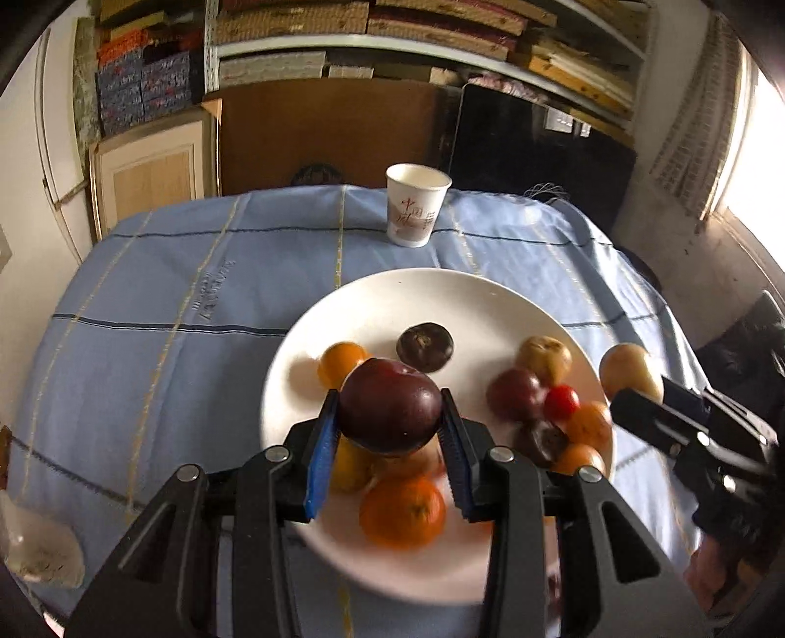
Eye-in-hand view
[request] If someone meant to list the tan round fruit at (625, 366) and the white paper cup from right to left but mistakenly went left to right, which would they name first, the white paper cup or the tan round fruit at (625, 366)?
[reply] The white paper cup.
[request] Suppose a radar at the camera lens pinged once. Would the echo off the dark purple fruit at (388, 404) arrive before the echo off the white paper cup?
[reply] Yes.
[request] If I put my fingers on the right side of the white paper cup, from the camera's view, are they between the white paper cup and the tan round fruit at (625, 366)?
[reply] Yes.
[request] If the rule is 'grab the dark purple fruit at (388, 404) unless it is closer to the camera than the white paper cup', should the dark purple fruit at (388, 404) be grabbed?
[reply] No.
